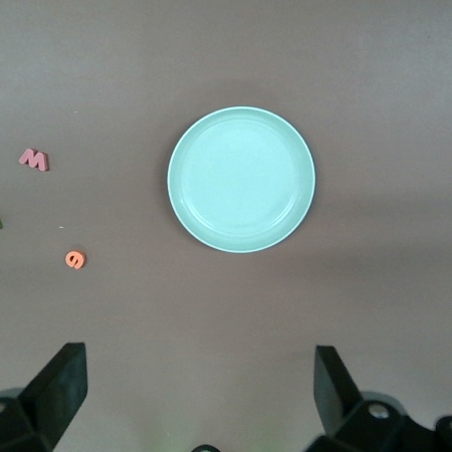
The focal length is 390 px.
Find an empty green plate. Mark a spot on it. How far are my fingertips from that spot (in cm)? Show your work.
Where the fingertips would meet: pixel (203, 354), depth ≈ 16.4 cm
Empty green plate: pixel (241, 179), depth ≈ 54.3 cm
Forward = object depth − fingertip depth = 54.3 − 16.4 = 37.9 cm
Right of the fingertips ≈ 2.8 cm
Down from the fingertips ≈ -10.6 cm
Total distance = √(forward² + right² + down²) = √(37.9² + 2.8² + (-10.6)²) = 39.5 cm
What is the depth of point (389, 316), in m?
0.604
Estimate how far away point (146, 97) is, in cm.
51.7
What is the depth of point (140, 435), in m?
0.643
